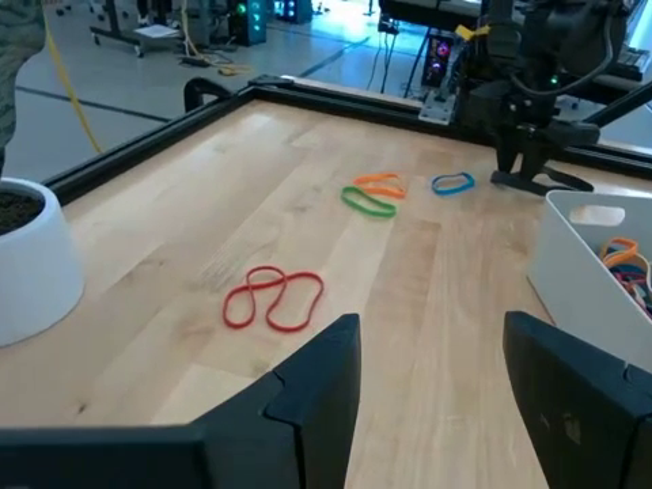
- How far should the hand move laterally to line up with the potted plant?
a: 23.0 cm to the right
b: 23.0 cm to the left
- b
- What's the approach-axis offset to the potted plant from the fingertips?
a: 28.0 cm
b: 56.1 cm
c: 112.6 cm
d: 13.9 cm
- d
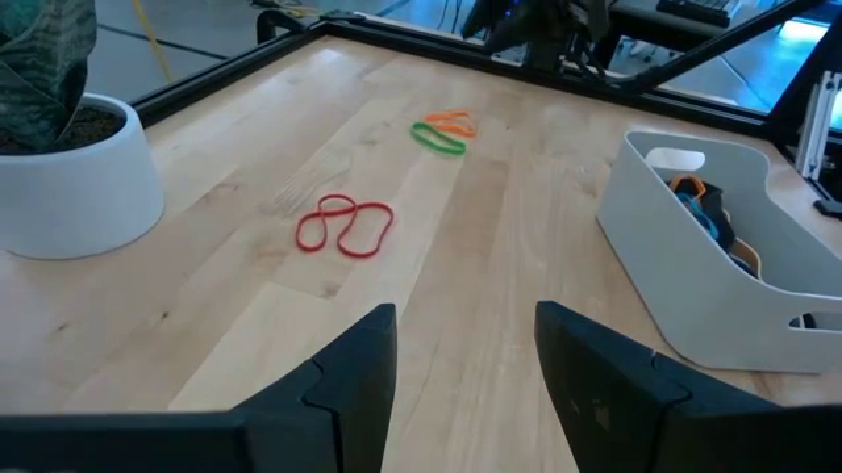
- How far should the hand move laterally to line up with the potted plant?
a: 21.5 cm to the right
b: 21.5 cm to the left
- b
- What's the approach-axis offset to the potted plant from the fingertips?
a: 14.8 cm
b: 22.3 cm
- a
